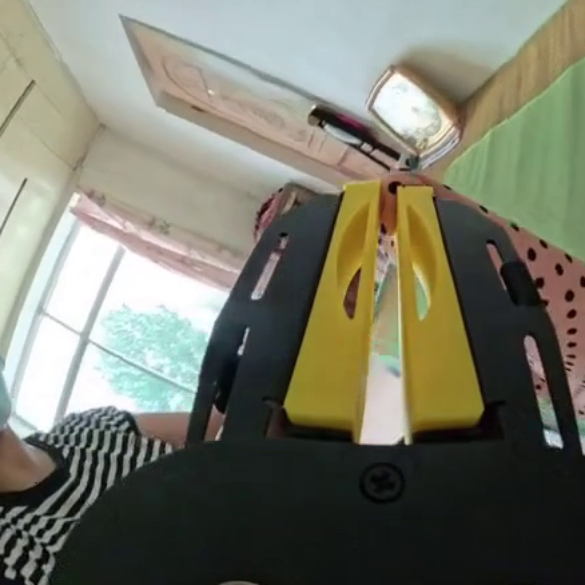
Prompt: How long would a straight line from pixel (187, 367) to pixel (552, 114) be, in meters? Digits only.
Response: 4.51

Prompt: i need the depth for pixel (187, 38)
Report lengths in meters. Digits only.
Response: 1.84

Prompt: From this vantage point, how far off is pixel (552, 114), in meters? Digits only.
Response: 0.74

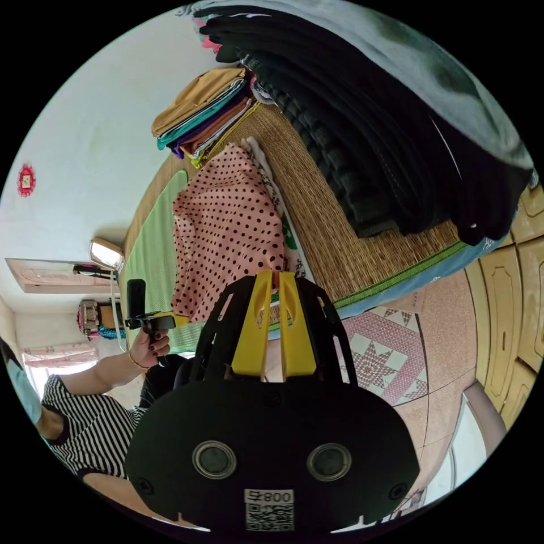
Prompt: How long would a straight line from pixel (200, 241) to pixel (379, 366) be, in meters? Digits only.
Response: 1.21

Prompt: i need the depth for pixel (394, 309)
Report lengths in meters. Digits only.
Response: 0.78

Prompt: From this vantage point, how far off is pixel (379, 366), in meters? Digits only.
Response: 0.81

